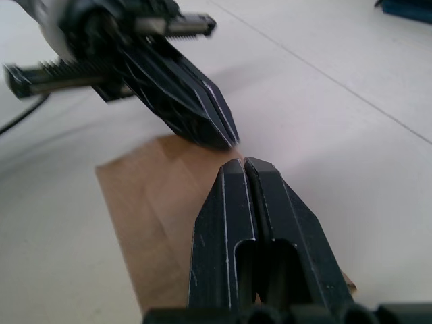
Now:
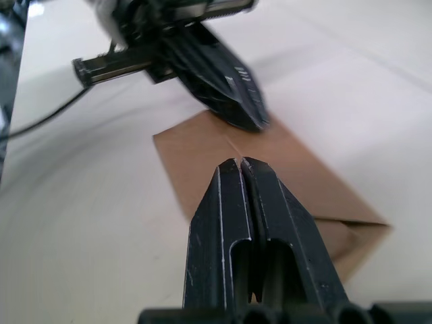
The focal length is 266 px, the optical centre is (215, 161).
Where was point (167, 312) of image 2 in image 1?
on the gripper
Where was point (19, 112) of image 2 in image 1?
out of view
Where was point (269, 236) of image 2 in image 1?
on the gripper
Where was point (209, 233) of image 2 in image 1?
on the gripper
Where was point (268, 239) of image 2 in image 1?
on the gripper
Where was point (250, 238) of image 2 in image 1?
on the gripper
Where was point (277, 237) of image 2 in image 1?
on the gripper
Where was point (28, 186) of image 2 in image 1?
out of view
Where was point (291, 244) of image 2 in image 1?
on the gripper
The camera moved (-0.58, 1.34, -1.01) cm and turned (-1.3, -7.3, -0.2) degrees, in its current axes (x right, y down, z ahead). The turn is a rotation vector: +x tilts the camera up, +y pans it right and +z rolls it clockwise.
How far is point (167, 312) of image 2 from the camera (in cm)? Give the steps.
Same point in image 1: it moves with the camera, so can't triangulate
Depth ~ 5.4 cm
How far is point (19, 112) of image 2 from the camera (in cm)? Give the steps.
Same point in image 1: out of view, so can't triangulate
Depth ~ 28.7 cm
